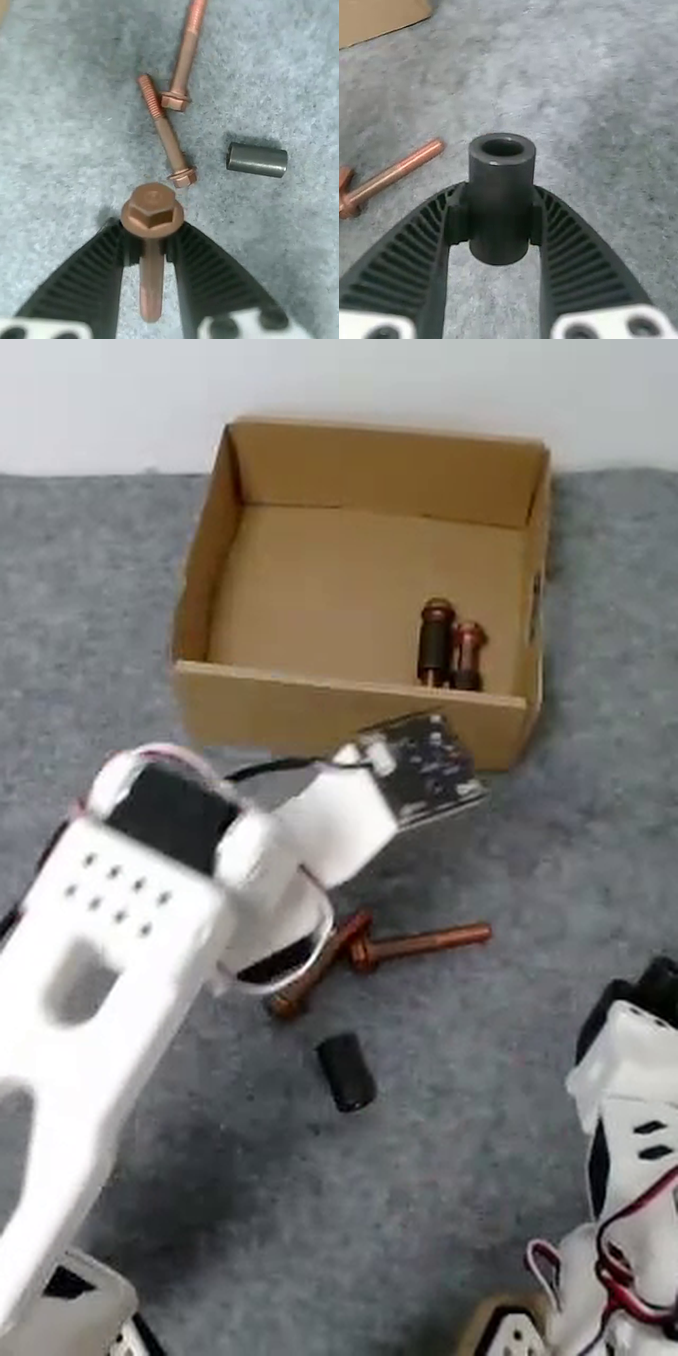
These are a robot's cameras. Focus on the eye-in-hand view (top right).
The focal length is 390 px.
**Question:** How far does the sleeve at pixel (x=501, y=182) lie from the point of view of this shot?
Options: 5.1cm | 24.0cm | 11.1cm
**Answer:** 11.1cm

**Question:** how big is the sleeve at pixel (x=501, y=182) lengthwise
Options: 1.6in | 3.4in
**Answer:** 1.6in

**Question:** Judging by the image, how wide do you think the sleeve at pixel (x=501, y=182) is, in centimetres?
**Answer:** 1.9cm

